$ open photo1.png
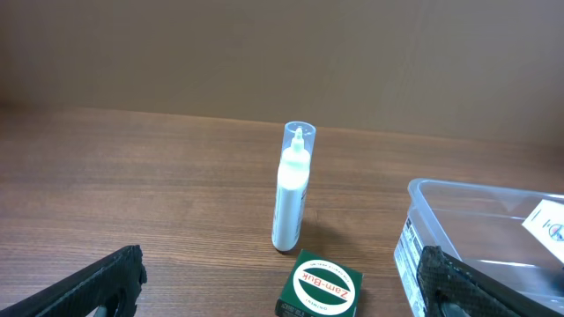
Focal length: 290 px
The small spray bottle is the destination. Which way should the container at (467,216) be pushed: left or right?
left
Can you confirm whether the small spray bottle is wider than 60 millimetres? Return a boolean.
False
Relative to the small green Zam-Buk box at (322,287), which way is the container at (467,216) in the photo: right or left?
right
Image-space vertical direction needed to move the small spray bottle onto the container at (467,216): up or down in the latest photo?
down
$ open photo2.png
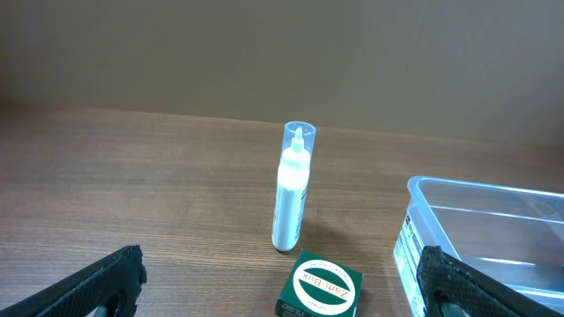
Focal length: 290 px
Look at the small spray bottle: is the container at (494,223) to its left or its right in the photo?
right
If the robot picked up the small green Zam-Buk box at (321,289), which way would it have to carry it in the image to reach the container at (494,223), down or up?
up
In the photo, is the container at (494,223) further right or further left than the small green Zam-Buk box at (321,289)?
right
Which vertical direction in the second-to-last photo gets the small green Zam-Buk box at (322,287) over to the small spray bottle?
up
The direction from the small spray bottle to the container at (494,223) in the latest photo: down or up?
down
